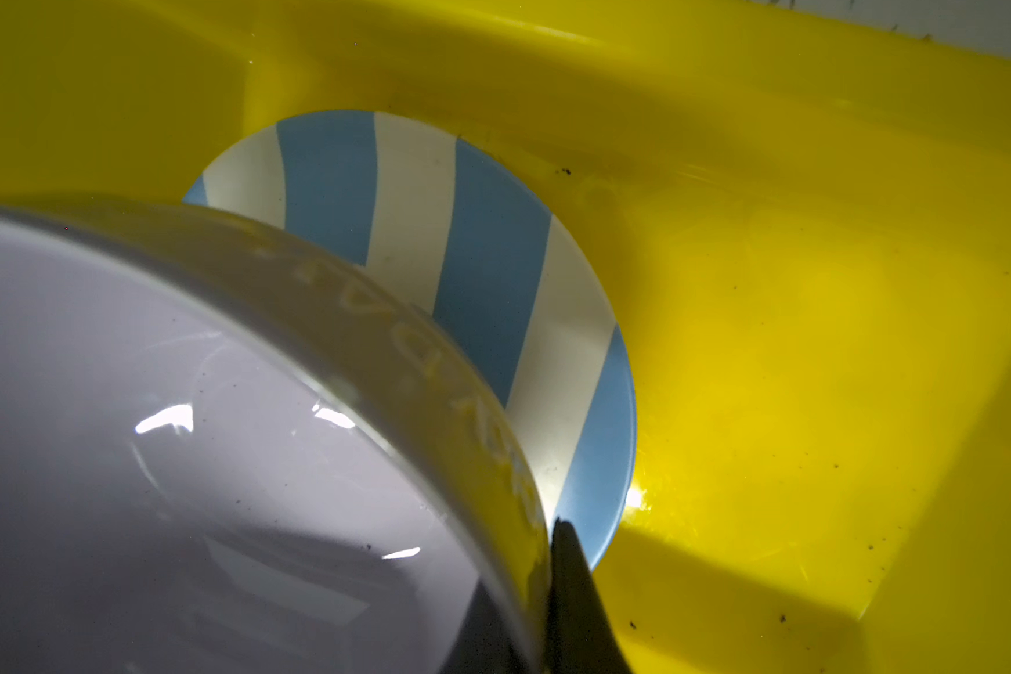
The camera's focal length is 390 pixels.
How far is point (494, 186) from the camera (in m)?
0.12
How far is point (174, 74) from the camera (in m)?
0.15
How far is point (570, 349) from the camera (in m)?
0.13
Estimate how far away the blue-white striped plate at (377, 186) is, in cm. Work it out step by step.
Real span: about 15.7 cm
Opposite edges: (277, 123), (635, 444)
Apparent span = sqrt((635 - 277)^2 + (444 - 123)^2) = 481 px
Distance = focal length * real span / apparent span = 390 * 15.7 / 481 = 12.7 cm
